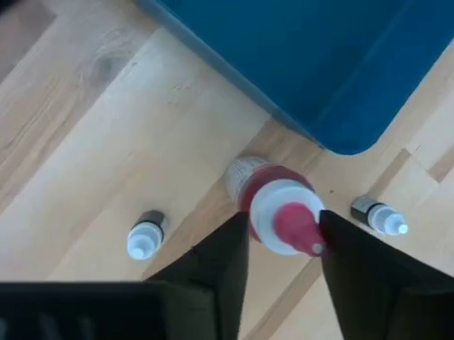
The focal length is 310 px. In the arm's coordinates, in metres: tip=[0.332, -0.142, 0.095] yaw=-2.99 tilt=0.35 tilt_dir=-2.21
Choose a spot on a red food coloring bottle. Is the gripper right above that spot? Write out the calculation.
Red food coloring bottle: at (270, 194)
Going straight down, the gripper lands at: (286, 226)
Error right in the image ≈ -0.004 m
Error up in the image ≈ 0.011 m
Image right, in the arm's axes = (cos(yaw), sin(yaw)) = (cos(-2.99), sin(-2.99)) = (-0.989, -0.151)
Image up, in the arm's axes = (-sin(yaw), cos(yaw)) = (0.151, -0.989)
Move = error right × image right + error up × image up = -0.004 × (-0.989, -0.151) + 0.011 × (0.151, -0.989) = (0.006, -0.010) m
Goal = tip + move = (0.332, -0.142) + (0.006, -0.010) = (0.338, -0.152) m
Length of the move = √(0.006² + (-0.010)²) = 0.012 m
Lined up (within 0.02 m)? 0.012 < 0.02, so yes
